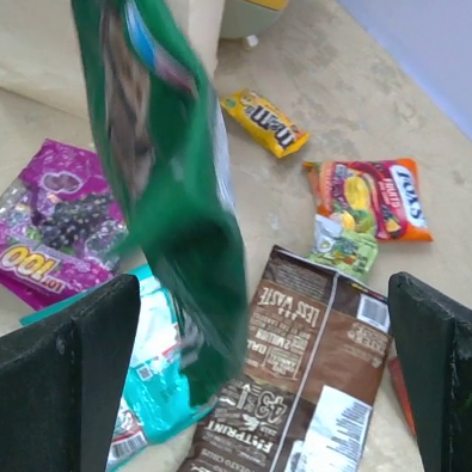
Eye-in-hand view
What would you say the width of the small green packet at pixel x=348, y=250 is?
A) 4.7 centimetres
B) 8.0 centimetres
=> A
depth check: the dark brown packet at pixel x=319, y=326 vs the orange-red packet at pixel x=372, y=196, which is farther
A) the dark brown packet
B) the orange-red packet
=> B
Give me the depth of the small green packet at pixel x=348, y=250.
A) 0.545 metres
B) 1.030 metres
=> A
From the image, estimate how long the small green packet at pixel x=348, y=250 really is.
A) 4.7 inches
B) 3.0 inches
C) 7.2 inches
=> B
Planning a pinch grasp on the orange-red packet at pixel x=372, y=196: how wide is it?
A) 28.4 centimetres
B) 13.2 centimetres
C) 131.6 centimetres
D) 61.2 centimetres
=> B
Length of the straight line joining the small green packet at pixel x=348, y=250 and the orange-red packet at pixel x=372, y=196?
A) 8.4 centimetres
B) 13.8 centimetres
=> A
